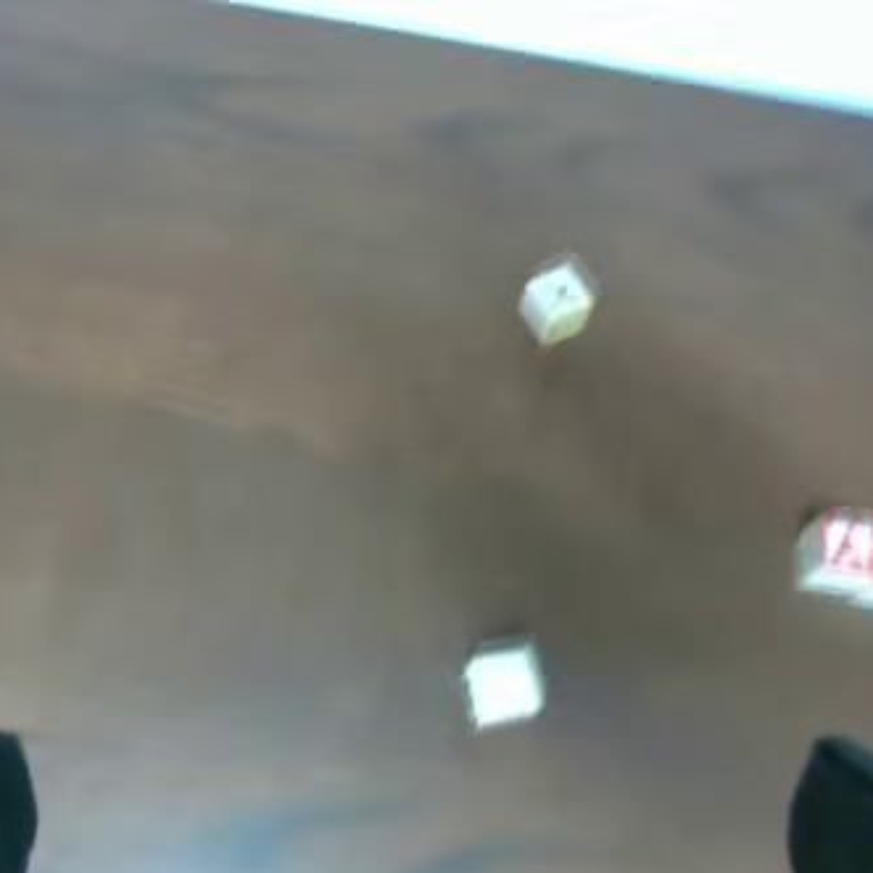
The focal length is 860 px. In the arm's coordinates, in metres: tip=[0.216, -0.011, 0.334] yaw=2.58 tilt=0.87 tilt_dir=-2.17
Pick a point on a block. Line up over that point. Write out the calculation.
Block: at (560, 294)
Spot straight below the gripper: (365, 834)
Gap right in the image ≈ 0.105 m
Gap up in the image ≈ 0.294 m
Image right, in the arm's axes = (cos(yaw), sin(yaw)) = (cos(2.58), sin(2.58)) = (-0.846, 0.533)
Image up, in the arm's axes = (-sin(yaw), cos(yaw)) = (-0.533, -0.846)
Move = gap right * image right + gap up * image up = 0.105 * (-0.846, 0.533) + 0.294 * (-0.533, -0.846) = (-0.246, -0.193) m
New position = tip + move = (0.216, -0.011) + (-0.246, -0.193) = (-0.030, -0.204) m
Distance to move = sqrt((-0.246)^2 + (-0.193)^2) = 0.313 m
Already lined up (within 0.02 m)? 0.313 >= 0.02, so no
